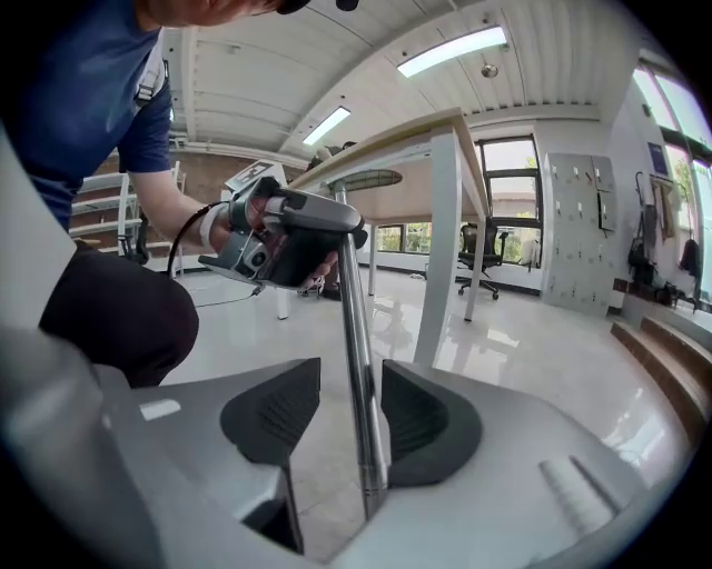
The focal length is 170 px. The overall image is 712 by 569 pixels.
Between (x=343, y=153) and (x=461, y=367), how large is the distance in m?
0.877

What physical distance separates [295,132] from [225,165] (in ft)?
5.493

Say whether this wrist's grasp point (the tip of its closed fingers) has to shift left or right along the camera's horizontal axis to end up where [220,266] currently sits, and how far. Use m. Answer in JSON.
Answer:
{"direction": "left", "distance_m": 0.131}

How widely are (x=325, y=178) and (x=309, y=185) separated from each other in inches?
4.24

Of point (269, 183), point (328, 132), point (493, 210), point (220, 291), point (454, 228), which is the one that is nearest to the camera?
point (269, 183)

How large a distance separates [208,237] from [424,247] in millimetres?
3436

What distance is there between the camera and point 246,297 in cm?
137.7

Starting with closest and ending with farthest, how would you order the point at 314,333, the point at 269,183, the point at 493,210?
the point at 269,183
the point at 314,333
the point at 493,210

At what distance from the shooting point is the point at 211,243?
0.174 m

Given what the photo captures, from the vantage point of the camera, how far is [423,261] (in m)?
2.973

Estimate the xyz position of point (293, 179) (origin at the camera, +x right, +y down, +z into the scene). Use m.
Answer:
(-1.498, -2.456, 3.640)

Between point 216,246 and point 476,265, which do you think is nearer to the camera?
point 216,246

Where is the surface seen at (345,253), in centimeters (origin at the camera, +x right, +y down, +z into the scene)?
(-0.8, -2.4, 15.5)

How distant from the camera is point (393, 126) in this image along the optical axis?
2.437m

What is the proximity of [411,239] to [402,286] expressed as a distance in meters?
1.701

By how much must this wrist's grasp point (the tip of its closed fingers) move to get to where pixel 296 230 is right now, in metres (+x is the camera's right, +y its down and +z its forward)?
(-0.050, -0.101, 0.051)

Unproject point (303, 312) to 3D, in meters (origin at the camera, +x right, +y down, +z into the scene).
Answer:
(-0.353, 0.231, 1.121)

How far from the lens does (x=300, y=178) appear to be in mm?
607

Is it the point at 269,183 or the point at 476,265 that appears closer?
the point at 269,183

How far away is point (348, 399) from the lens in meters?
0.453

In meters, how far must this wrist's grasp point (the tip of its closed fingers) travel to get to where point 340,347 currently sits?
0.686

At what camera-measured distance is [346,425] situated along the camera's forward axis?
362 millimetres

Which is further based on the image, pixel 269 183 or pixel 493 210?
pixel 493 210

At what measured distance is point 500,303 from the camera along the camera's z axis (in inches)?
53.67

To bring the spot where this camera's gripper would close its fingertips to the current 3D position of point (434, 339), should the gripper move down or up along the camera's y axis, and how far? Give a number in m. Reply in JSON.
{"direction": "down", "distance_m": 0.078}

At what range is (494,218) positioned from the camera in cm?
213.3

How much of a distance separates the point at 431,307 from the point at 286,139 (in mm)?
3972
